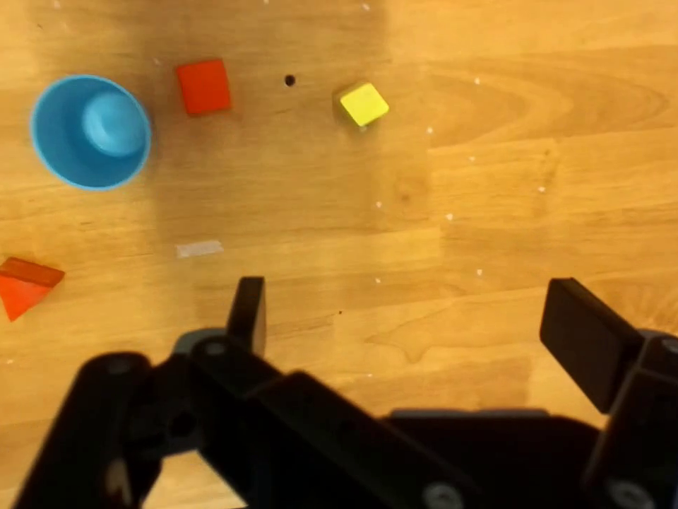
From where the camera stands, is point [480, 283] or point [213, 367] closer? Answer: point [213, 367]
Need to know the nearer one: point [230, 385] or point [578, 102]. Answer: point [230, 385]
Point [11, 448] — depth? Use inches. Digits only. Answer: 19.3
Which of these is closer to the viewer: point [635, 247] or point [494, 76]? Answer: point [494, 76]
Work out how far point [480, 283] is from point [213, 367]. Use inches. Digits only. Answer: 17.4
